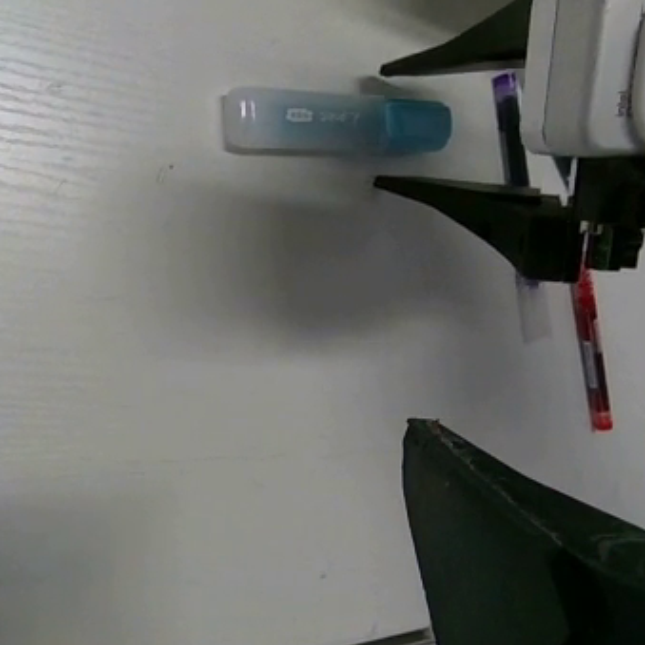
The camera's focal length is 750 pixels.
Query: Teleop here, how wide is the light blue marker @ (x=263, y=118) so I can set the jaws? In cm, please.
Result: My estimate is 2.4 cm.
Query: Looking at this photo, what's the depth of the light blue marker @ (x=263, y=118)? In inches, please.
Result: Around 11.7 in.
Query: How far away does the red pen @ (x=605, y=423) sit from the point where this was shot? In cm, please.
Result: It's about 44.8 cm away.
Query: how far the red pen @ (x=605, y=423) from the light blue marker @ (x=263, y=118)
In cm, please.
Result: That's roughly 29.7 cm.
